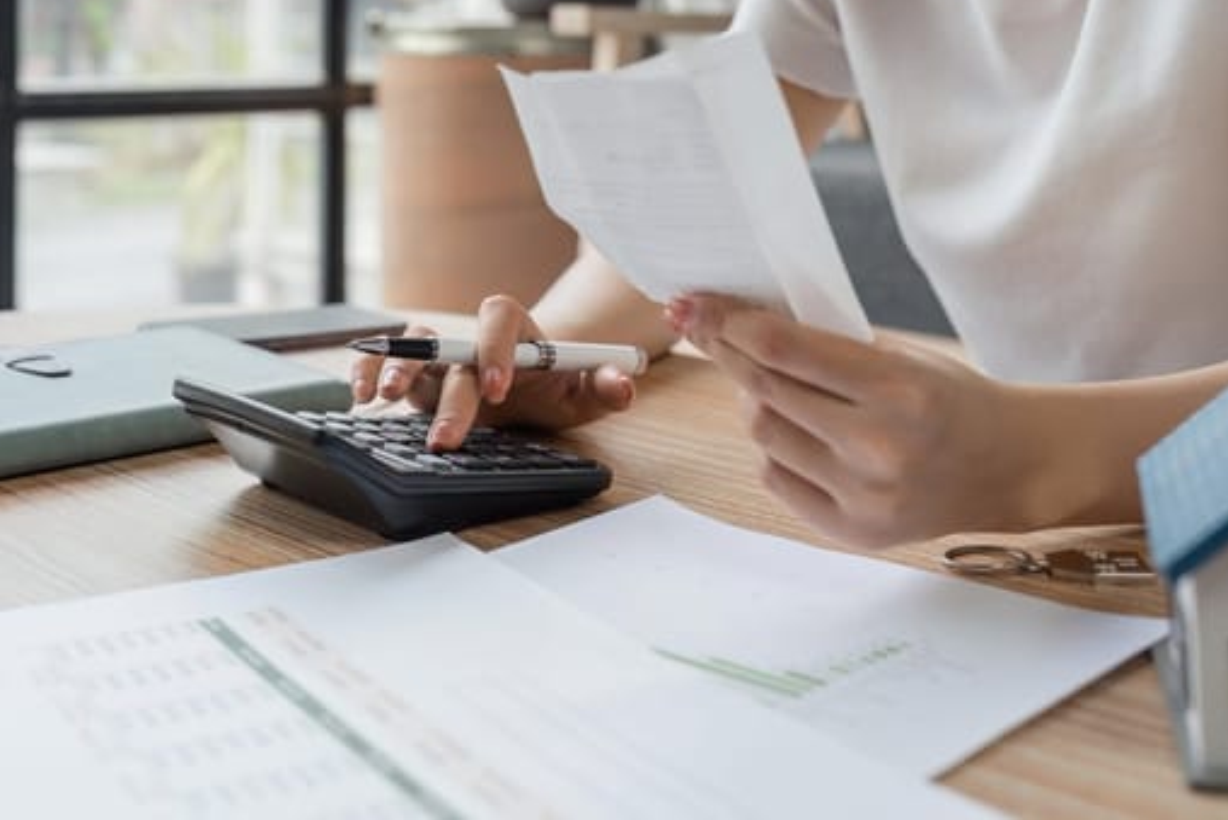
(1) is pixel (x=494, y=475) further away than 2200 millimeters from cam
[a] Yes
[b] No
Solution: [b]
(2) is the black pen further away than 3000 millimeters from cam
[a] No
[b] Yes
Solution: [a]
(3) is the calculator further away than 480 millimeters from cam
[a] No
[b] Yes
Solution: [b]
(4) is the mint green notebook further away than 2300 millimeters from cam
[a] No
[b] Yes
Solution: [a]
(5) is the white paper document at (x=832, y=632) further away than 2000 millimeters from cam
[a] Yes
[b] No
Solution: [b]
